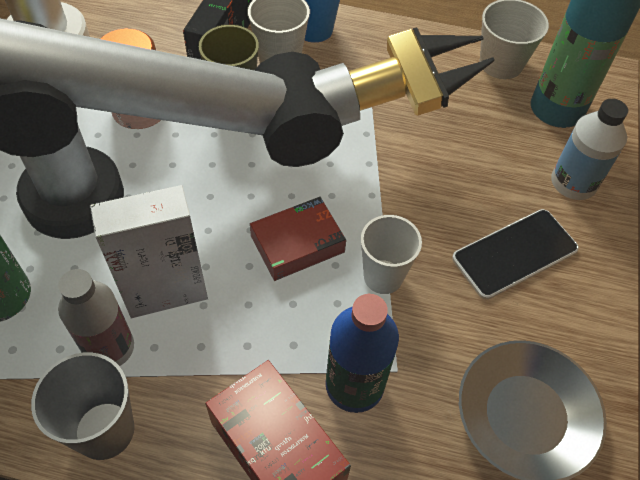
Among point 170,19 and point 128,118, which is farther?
point 170,19

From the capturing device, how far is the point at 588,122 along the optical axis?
82.0 cm

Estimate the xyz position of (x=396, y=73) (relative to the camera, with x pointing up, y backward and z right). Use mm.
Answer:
(192, -816, 88)

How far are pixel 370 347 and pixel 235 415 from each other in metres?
0.150

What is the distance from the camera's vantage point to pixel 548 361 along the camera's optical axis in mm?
759

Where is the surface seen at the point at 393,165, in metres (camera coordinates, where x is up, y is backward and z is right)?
(0.096, -0.916, 0.095)

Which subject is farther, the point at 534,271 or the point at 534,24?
the point at 534,24

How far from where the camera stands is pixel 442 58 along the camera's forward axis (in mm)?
1024

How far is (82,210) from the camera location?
2.683 feet

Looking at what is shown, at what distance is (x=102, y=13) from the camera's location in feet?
3.453

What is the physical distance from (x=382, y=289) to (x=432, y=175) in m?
0.191

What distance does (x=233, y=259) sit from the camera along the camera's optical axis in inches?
32.66

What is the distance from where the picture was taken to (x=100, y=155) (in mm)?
862

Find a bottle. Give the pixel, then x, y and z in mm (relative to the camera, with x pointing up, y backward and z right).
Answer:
(361, 354), at (-101, -626, 37)

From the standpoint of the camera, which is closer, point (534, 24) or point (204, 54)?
point (204, 54)

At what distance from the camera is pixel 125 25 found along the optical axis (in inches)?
40.96

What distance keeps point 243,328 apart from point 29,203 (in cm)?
29.0

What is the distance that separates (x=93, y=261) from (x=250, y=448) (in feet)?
1.018
